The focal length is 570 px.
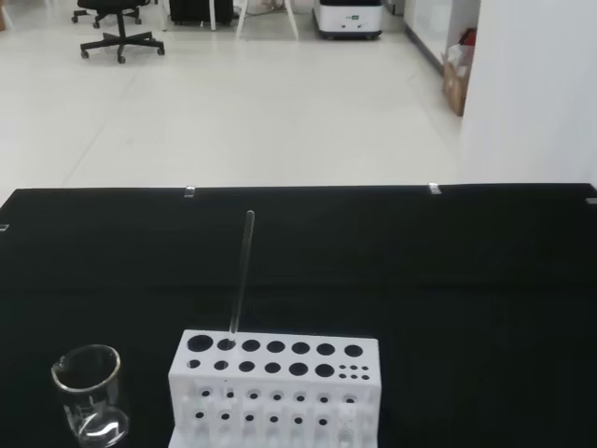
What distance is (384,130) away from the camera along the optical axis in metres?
3.18

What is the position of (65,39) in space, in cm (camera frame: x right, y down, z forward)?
(-191.7, -150.8, 468.2)

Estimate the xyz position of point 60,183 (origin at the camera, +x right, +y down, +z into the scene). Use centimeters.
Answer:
(-108.7, -18.7, 259.0)

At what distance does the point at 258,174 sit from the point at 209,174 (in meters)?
0.23

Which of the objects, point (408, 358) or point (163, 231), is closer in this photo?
point (408, 358)

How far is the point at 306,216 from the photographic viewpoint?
1071mm

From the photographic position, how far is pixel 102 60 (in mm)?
4221

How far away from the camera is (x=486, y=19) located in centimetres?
164.1

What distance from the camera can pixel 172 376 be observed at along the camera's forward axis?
0.62 metres

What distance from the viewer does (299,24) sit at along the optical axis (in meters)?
5.27

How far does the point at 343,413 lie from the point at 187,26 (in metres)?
5.01

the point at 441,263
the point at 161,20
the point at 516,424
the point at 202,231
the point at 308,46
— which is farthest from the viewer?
the point at 161,20

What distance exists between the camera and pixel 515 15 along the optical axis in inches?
57.55

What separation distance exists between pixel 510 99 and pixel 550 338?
35.61 inches

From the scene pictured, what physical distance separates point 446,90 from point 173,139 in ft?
5.77

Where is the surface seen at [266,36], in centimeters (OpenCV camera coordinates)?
(-30.0, -160.7, 488.9)

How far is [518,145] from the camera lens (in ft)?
4.93

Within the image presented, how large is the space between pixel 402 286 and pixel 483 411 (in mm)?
249

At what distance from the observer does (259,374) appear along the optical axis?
0.61 meters

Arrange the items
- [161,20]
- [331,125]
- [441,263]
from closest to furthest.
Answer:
[441,263] → [331,125] → [161,20]

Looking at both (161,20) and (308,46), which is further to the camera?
(161,20)

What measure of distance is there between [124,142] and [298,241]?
2.24m

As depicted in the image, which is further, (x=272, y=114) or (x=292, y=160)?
(x=272, y=114)
